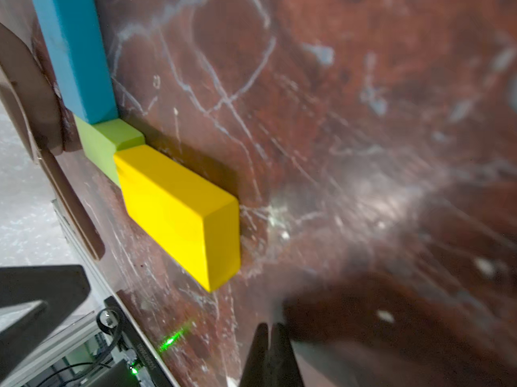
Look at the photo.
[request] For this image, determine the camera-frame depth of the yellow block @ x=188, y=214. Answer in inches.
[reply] About 3.2 inches.
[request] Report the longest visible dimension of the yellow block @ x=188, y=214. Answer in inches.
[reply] About 2.5 inches.
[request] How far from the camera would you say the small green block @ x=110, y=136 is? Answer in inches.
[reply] About 4.6 inches.
